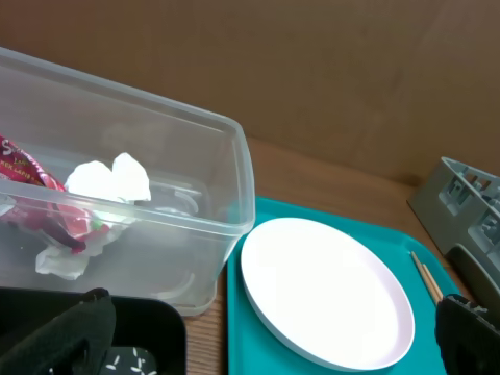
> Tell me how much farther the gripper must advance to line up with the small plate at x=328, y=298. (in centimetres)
18.7 cm.
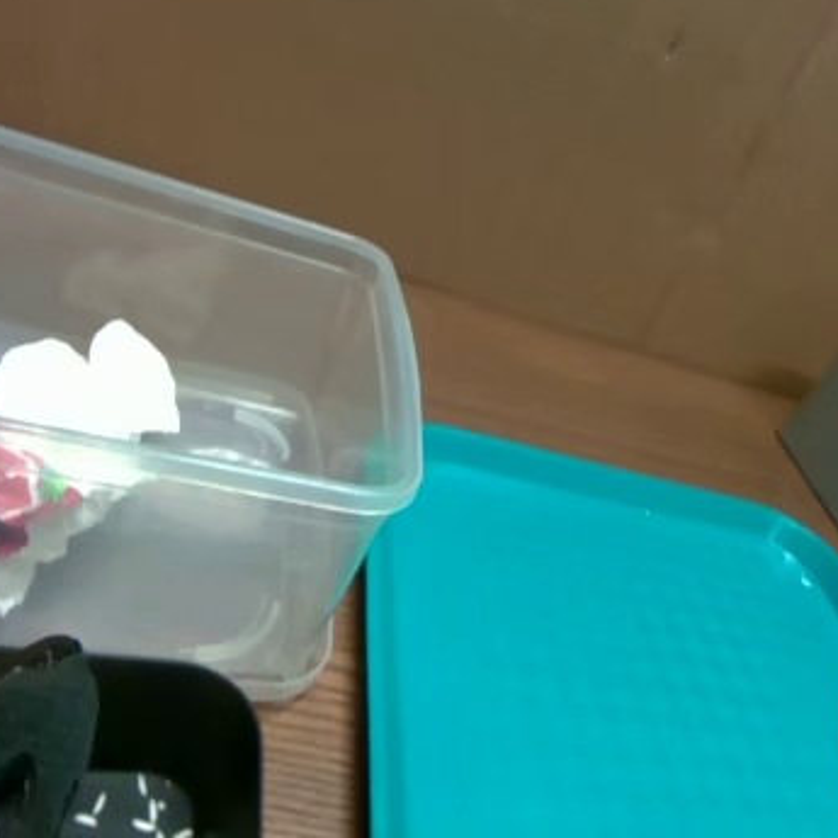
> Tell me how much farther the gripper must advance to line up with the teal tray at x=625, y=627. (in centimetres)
22.0 cm.
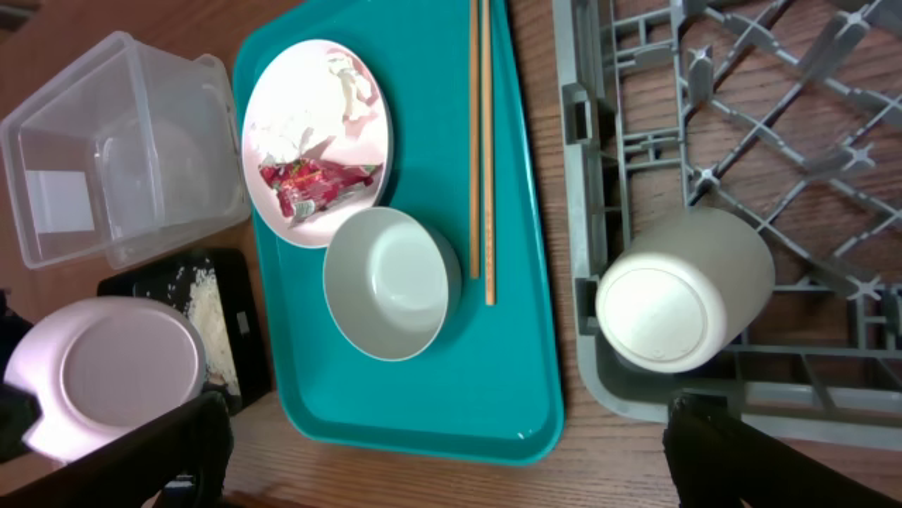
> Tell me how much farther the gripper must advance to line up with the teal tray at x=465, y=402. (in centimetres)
22.4 cm.
